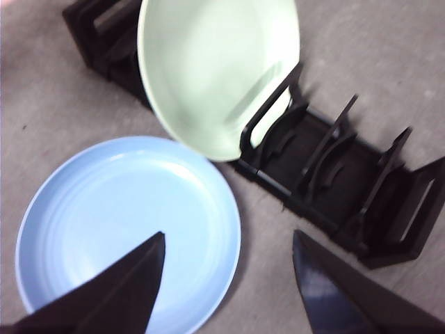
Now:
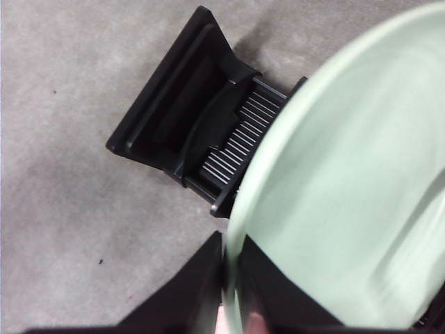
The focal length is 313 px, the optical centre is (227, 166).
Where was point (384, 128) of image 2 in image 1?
[232, 9]
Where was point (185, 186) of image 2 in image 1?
[109, 79]
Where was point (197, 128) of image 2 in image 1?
[125, 37]
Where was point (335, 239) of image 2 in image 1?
[205, 62]
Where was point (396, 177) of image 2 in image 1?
[241, 48]
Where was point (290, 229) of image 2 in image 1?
[179, 33]
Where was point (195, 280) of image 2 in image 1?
on the gripper
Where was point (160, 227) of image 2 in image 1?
[83, 105]
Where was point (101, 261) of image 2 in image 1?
[24, 126]
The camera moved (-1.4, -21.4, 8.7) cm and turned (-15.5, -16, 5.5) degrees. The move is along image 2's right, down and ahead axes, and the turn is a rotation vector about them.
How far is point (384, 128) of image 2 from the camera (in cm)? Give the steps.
In image 1: (232, 9)
Lens distortion: small
Without the rotation = (232, 9) rotated by (15.5, 16, -5.5) degrees = (309, -133)
Parallax in y = -133 − 128 = -261 px
Pixels from centre = -133 − 166 = -299 px
Depth = (focal length × move down − pixels from centre × move ahead) ÷ parallax = (313 × (-21.4) − (-299) × 8.7) ÷ (-261) = (-6698.2 − (-2601.3)) ÷ (-261) = -4096.9 ÷ (-261) = 15.7 cm
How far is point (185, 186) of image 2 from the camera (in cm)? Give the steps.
In image 1: (109, 79)
Lens distortion: small
Without the rotation = (109, 79) rotated by (15.5, 16, -5.5) degrees = (182, -4)
Parallax in y = -4 − 186 = -190 px
Pixels from centre = -4 − 166 = -170 px
Depth = (focal length × move down − pixels from centre × move ahead) ÷ parallax = (313 × (-21.4) − (-170) × 8.7) ÷ (-190) = (-6698.2 − (-1479)) ÷ (-190) = -5219.2 ÷ (-190) = 27.5 cm
